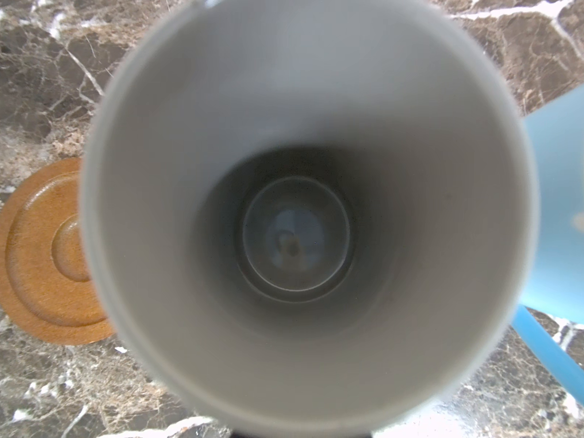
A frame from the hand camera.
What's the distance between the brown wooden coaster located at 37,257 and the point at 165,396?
~11.5 cm

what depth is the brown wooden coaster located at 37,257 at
~15.8 cm

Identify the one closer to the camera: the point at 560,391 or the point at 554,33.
the point at 560,391

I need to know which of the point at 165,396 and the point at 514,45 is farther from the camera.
the point at 514,45

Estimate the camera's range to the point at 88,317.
~15.4 cm

